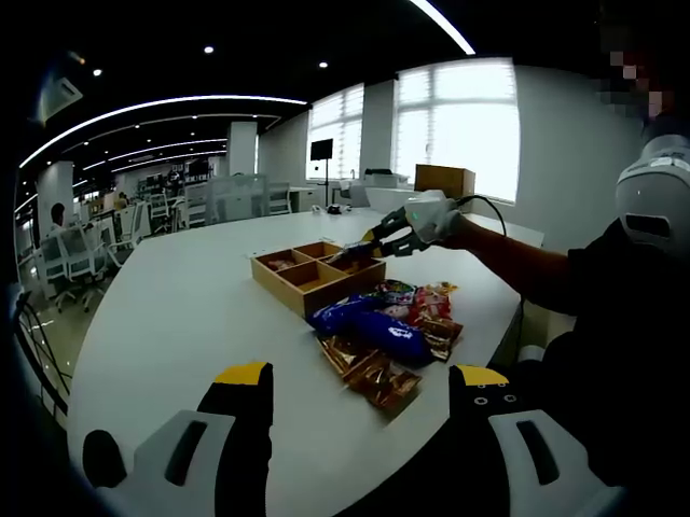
<question>Which is further into the scene, point (506,192) or the white table at (183,323)? Answer in a sentence.</question>
<answer>The farther one is point (506,192).</answer>
<question>Can you tell how far the cardboard box at (444,180) is from the camera? Tell me briefly.</question>
<answer>About 170 centimetres.</answer>
<question>Tell me if the monitor at (321,151) is nearer to the camera than 520 centimetres. Write 1 for yes and 0 for no.</question>
<answer>1</answer>
<question>For this image, is point (346,134) less than 560 centimetres away from the camera? Write 1 for yes and 0 for no.</question>
<answer>1</answer>
